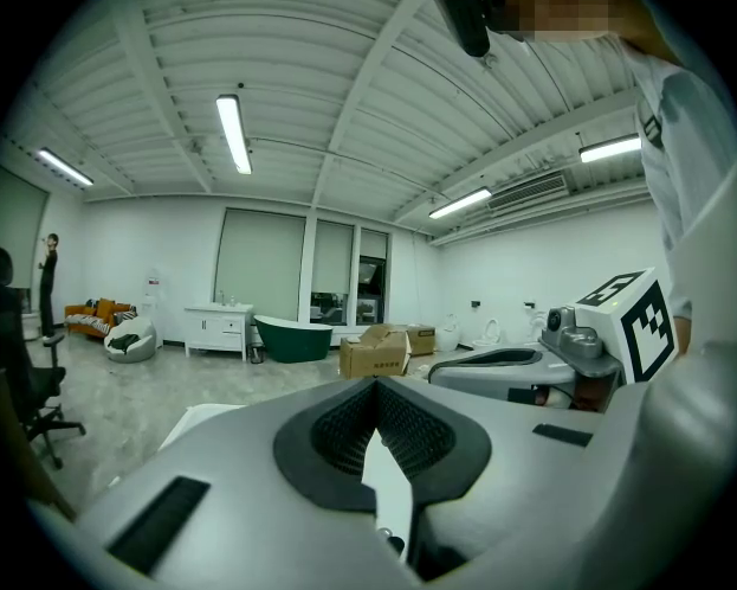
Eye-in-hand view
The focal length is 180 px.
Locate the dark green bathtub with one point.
293,338

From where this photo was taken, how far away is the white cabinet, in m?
Around 2.3 meters

